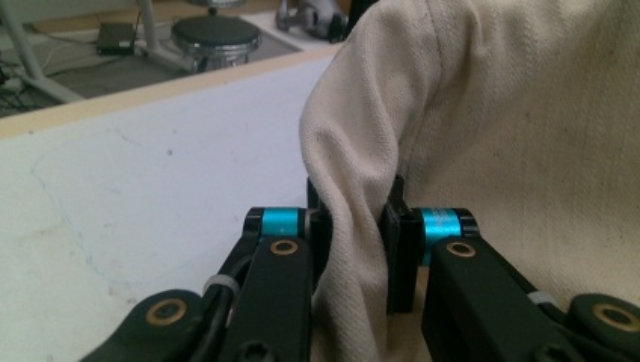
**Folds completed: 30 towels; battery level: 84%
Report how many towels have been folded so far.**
30 towels

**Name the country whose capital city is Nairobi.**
Kenya

**How far apart, point to point, are the fabric at (482, 151) and the spot at pixel (15, 79)?**
Looks like 2.018 m.

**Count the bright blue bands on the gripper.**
There are two bright blue bands on the gripper.

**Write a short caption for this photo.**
Robot gripper pinching beige cloth

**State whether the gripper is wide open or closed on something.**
Closed on something

